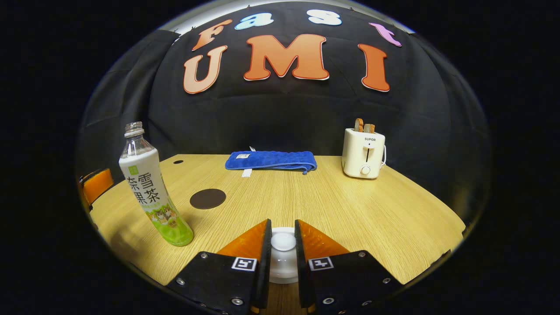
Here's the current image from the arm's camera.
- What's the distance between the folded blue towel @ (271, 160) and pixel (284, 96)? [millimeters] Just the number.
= 326
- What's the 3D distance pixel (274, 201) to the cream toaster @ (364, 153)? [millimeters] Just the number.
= 316
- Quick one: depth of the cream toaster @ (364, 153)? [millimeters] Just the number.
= 386
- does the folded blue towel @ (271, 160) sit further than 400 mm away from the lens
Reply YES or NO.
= YES
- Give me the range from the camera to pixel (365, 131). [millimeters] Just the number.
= 490
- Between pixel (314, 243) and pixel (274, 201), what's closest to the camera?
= pixel (314, 243)
